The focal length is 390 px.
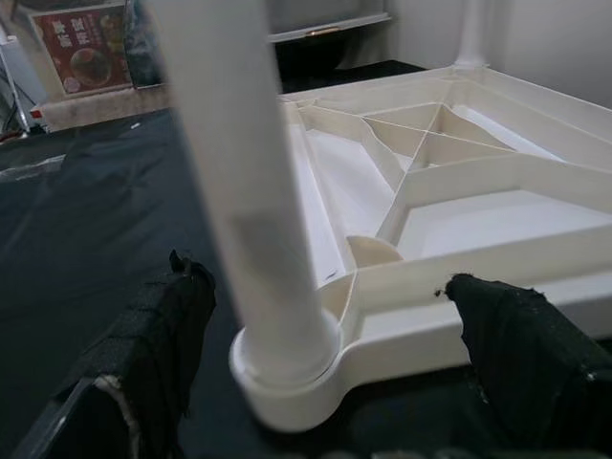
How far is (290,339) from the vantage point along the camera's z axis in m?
0.155

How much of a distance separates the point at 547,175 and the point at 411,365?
20.4cm

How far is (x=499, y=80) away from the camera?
47.9 cm

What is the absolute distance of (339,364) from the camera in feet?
0.551

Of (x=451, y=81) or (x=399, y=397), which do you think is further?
(x=451, y=81)

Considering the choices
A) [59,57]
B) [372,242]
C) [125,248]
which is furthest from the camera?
[59,57]

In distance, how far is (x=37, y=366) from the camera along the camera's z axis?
22.7cm

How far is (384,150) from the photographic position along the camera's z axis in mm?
367

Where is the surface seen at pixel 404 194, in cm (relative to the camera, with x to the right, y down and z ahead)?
(7.5, -2.8, 30.3)

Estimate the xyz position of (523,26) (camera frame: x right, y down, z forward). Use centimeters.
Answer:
(29.4, -28.0, 52.9)

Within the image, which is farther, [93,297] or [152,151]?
[152,151]

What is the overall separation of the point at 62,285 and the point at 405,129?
0.332 m

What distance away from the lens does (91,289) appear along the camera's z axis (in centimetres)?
28.6

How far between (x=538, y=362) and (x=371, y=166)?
13.00 inches

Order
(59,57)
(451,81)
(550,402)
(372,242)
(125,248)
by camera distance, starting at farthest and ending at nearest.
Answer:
(59,57)
(451,81)
(125,248)
(372,242)
(550,402)

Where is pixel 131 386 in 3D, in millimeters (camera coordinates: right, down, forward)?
(-29, 26, 63)

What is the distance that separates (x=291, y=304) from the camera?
147mm

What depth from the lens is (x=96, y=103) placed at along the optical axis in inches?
37.35

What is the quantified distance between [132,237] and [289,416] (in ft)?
0.805

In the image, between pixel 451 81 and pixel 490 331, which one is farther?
pixel 451 81

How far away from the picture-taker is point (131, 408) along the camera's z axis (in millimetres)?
64

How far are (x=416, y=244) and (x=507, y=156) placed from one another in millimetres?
112

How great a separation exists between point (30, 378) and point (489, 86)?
0.546 metres
